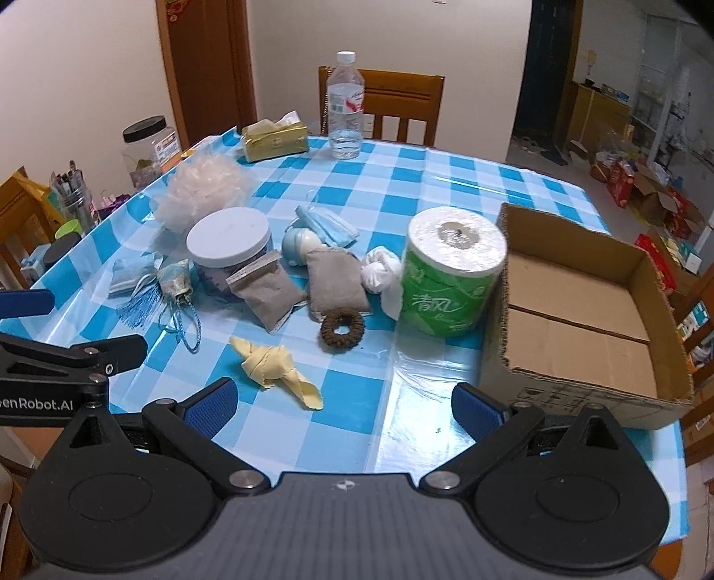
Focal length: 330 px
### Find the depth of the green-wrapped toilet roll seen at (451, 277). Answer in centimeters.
27.2

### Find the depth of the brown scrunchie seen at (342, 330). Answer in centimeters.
34.1

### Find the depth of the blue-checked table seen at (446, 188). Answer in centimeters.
54.4

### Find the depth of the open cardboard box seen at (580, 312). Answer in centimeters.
33.7

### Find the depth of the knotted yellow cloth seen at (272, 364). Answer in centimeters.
29.0

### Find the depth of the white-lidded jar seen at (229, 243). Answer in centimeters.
33.0

